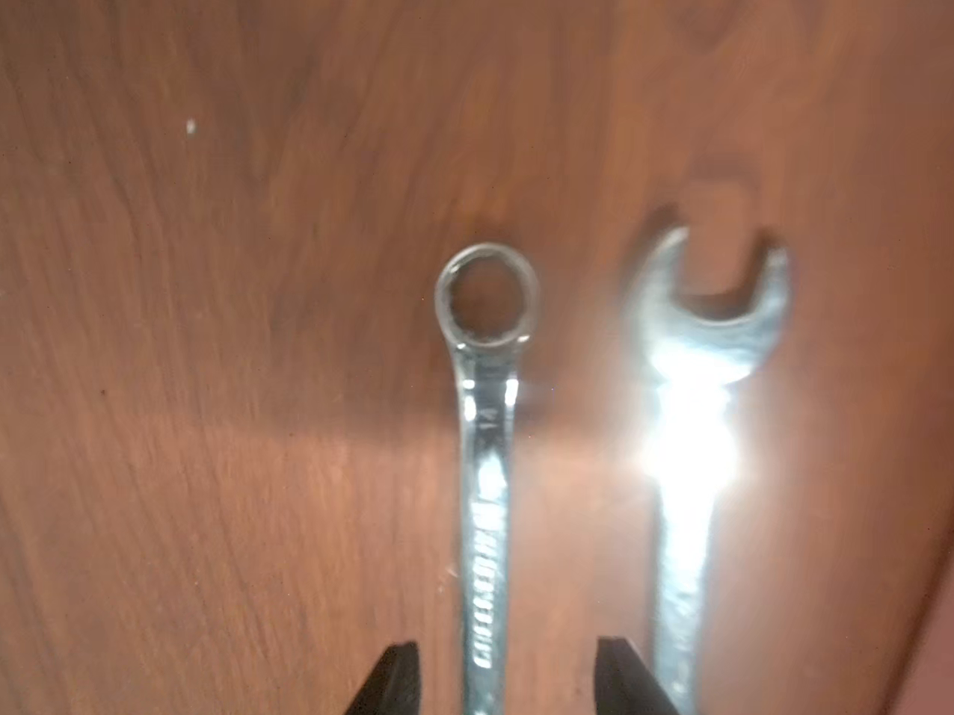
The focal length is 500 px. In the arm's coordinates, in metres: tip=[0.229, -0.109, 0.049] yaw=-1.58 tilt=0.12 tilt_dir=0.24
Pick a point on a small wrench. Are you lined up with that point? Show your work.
Small wrench: at (487, 501)
Where the gripper would land: (519, 509)
Offset right in the picture: about -0.009 m
Offset up in the picture: about 0.004 m
Picture right, in the arm's axes = (cos(yaw), sin(yaw)) = (cos(-1.58), sin(-1.58)) = (-0.009, -1.000)
Picture up, in the arm's axes = (-sin(yaw), cos(yaw)) = (1.000, -0.009)
Move = offset right * picture right + offset up * picture up = -0.009 * (-0.009, -1.000) + 0.004 * (1.000, -0.009) = (0.004, 0.009) m
Target = tip + move = (0.229, -0.109) + (0.004, 0.009) = (0.233, -0.100) m
Length of the move = sqrt(0.004^2 + 0.009^2) = 0.010 m
Lined up (within 0.02 m)? 0.010 < 0.02, so yes
